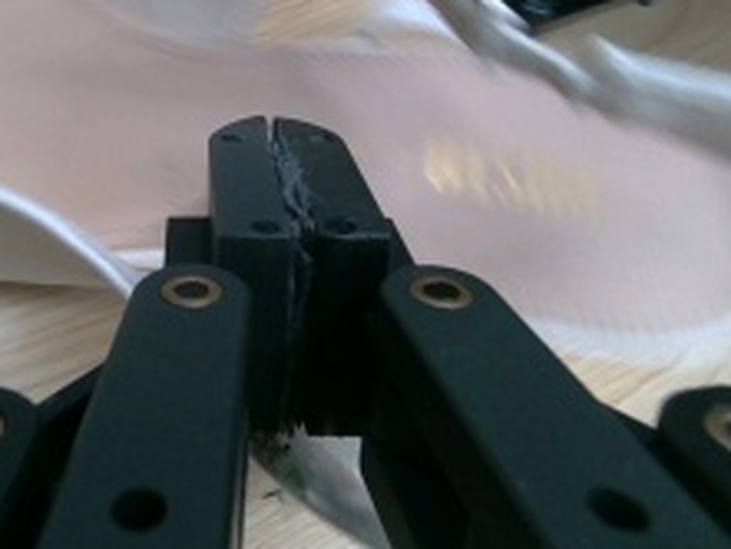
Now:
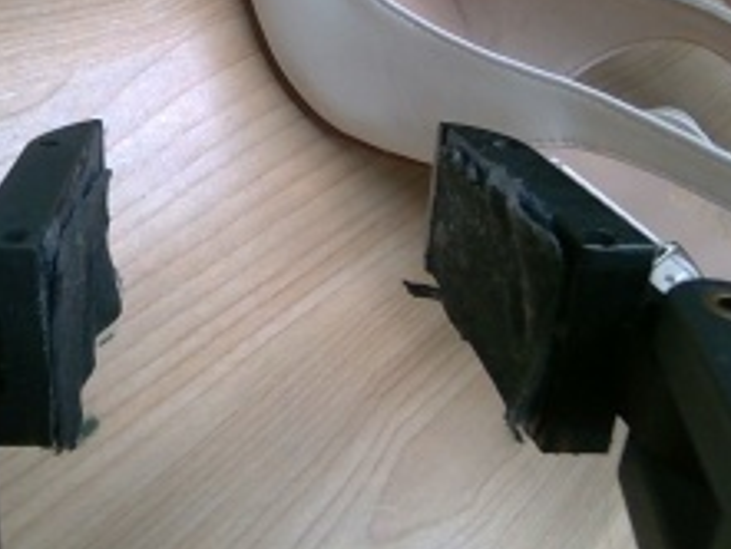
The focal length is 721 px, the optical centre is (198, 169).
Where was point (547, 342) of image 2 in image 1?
on the gripper
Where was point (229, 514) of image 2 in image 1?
out of view
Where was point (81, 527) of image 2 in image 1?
out of view
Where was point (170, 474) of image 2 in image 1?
out of view
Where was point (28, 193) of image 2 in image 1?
on the gripper
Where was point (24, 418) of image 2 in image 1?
on the gripper
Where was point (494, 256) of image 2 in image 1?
on the gripper
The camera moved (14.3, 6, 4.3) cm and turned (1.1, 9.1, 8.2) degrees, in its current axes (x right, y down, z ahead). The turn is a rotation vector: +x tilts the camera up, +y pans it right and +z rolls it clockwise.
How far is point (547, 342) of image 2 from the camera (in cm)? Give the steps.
Same point in image 1: it moves with the camera, so can't triangulate
Depth by eye ≈ 7.5 cm
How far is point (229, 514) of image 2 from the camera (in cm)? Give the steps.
Same point in image 1: out of view, so can't triangulate
Depth by eye ≈ 15.5 cm
